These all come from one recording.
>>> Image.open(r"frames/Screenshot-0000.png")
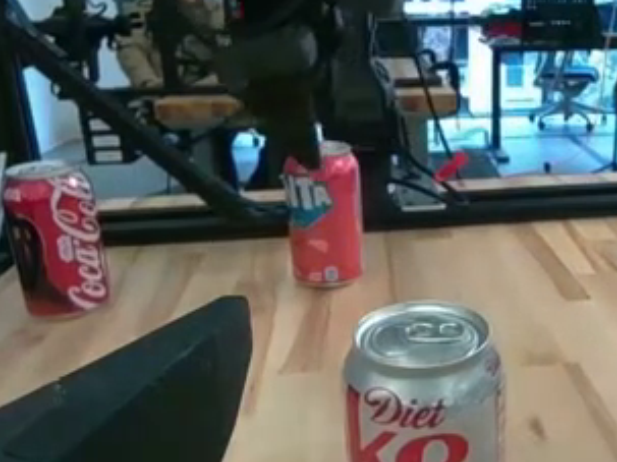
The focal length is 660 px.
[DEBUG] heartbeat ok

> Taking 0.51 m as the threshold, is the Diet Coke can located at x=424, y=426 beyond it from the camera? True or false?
false
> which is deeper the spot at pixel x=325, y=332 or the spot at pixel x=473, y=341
the spot at pixel x=325, y=332
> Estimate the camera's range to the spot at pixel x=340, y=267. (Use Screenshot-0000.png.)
0.601 m
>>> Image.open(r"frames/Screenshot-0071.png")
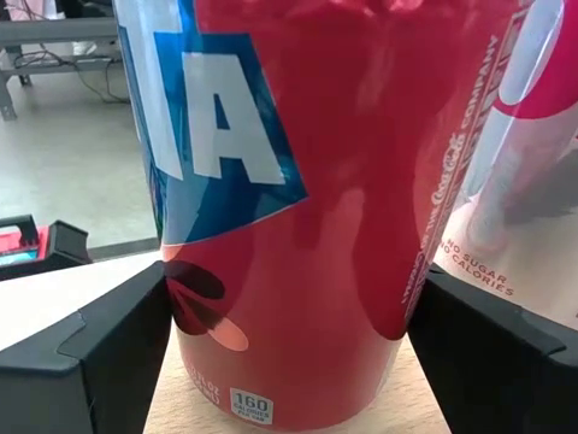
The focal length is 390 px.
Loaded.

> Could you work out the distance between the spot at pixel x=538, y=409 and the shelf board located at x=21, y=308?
0.146 m
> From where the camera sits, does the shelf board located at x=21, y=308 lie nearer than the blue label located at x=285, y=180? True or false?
false
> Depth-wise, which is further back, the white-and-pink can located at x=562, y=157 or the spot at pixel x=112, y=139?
the spot at pixel x=112, y=139
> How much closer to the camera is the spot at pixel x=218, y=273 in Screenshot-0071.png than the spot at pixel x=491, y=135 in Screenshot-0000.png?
3.419 m
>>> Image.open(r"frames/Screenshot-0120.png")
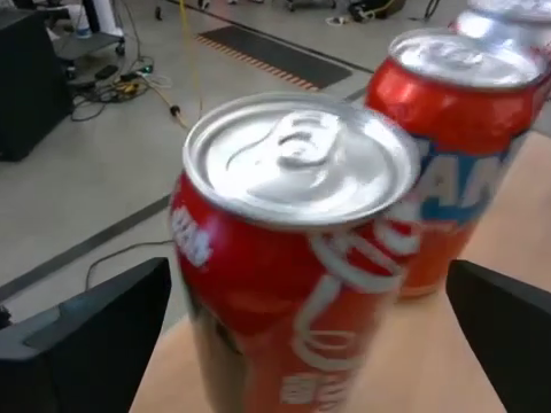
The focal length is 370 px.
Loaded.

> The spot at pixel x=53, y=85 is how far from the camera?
2.149 m
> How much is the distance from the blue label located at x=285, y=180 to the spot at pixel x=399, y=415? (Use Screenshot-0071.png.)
0.088 m
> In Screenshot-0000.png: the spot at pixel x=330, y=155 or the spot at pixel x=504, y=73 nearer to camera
the spot at pixel x=330, y=155
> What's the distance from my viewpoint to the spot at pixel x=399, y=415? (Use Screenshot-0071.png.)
0.112 m
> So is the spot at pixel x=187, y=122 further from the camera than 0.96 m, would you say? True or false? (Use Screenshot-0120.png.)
true
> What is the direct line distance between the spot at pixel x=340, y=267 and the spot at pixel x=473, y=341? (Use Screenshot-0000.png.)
0.361 m
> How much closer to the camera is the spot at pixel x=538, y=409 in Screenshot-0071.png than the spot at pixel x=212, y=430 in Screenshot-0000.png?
0.028 m
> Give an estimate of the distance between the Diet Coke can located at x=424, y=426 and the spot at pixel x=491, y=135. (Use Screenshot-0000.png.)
3.448 m
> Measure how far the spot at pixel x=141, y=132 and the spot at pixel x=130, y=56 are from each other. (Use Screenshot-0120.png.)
1.211 m
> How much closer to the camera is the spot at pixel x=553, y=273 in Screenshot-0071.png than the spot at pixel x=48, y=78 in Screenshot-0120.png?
1.987 m
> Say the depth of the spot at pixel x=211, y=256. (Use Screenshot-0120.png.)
0.079 m
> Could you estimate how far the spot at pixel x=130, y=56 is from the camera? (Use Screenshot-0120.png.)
3.017 m
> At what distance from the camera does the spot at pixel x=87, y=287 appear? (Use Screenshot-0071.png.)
0.137 m
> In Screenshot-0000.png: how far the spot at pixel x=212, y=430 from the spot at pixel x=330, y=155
0.482 m
